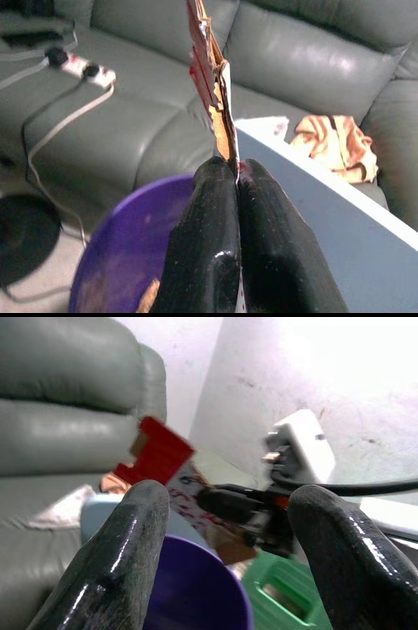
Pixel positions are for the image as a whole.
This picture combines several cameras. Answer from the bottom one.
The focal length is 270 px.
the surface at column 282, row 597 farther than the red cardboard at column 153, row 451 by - 617 millimetres
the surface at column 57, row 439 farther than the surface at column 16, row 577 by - 368 millimetres
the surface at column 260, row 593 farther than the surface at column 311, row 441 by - 694 millimetres
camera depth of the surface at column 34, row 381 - 866 millimetres
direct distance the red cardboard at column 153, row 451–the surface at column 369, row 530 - 234 millimetres
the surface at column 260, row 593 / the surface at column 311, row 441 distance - 820 millimetres
